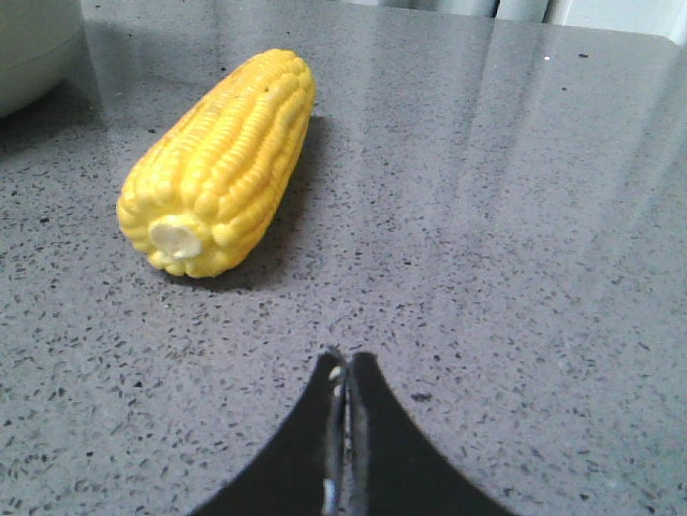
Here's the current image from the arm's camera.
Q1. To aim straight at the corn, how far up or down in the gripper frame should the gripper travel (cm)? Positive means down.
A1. -3.5

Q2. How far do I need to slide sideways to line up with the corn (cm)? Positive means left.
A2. 4.3

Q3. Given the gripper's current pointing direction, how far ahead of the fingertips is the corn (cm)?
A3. 8.1

